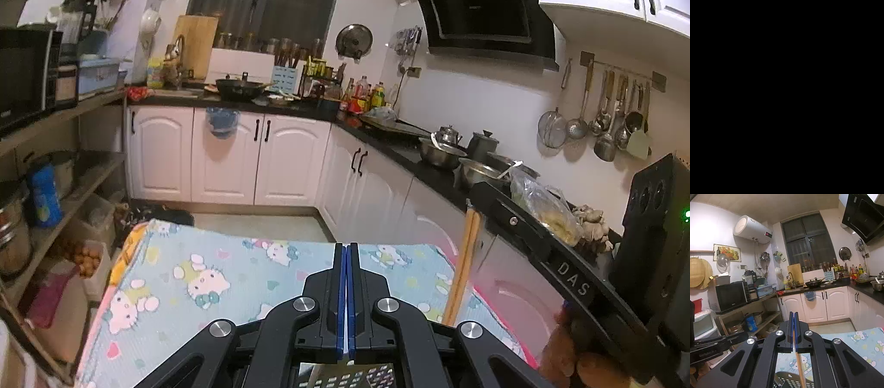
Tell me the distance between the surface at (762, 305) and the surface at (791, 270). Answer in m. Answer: 1.02
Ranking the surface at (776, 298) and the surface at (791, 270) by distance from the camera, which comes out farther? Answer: surface at (791, 270)
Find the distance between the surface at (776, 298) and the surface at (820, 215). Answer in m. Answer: 2.36
